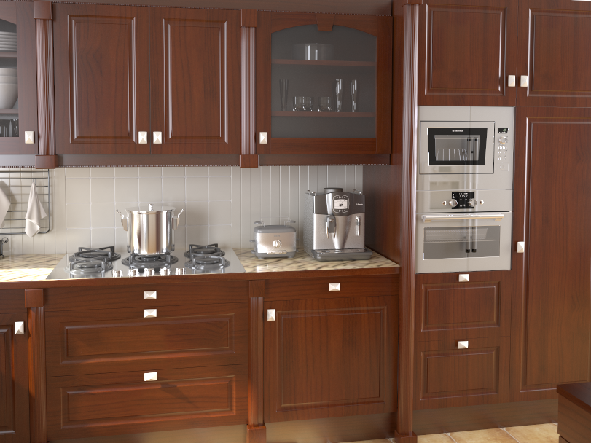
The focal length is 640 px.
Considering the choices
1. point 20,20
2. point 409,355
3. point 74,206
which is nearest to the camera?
point 20,20

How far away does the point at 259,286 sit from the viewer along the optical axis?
277 centimetres

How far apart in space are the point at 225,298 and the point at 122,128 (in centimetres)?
85

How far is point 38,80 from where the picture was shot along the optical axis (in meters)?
2.62

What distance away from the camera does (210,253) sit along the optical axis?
10.3 ft

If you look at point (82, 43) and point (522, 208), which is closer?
point (82, 43)

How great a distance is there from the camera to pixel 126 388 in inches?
109

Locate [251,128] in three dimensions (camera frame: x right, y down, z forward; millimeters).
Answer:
(-192, -409, 2812)

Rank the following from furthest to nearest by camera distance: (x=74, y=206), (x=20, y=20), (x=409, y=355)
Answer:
(x=74, y=206) > (x=409, y=355) > (x=20, y=20)

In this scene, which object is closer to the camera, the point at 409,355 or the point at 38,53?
the point at 38,53

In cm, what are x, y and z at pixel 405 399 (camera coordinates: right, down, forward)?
(49, 79, 294)

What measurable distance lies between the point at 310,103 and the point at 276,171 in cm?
57

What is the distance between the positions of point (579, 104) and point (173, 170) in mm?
1990

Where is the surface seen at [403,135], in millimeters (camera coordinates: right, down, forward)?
(472, -375, 2801)

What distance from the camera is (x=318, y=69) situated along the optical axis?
9.39 ft

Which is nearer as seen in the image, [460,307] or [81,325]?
[81,325]

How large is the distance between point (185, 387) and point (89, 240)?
922 mm

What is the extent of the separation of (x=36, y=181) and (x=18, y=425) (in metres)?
1.12

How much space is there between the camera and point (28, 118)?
2645mm

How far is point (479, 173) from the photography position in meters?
2.97

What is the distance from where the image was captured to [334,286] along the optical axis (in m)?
2.85

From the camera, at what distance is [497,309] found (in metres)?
3.07

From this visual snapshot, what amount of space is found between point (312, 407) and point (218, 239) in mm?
960
